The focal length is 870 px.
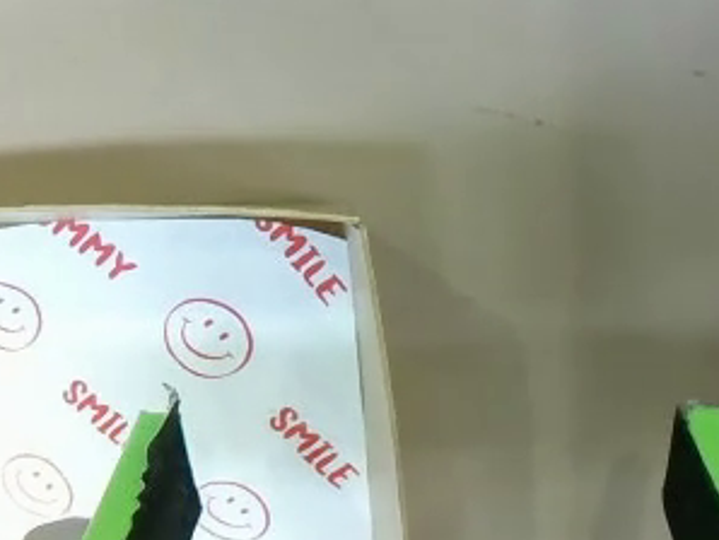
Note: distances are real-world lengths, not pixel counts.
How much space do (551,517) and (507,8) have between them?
108mm

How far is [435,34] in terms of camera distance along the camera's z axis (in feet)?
0.47

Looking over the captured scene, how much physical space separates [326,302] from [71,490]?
8.0 cm

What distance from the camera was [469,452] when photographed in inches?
6.99

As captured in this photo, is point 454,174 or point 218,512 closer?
point 454,174

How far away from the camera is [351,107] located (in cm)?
15.1

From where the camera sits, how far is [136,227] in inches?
6.43

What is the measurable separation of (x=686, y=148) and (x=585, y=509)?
3.23 inches

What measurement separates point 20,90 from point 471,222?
3.49 inches

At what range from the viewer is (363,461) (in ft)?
0.59

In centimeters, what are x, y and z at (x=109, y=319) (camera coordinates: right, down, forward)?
(-5.1, 1.1, 17.2)

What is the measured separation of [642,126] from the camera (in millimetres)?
147

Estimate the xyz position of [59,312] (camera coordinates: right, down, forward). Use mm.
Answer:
(-62, 9, 172)

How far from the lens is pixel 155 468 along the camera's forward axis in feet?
0.41

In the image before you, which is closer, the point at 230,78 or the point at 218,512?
the point at 230,78

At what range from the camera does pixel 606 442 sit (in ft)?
0.57

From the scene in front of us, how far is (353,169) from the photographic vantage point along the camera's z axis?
15.6 centimetres

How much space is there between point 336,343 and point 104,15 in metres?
0.08

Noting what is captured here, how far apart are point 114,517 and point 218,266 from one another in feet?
0.21

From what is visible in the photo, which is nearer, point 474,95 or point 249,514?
point 474,95

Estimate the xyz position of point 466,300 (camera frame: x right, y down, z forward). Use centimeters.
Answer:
(2.0, 0.6, 16.4)
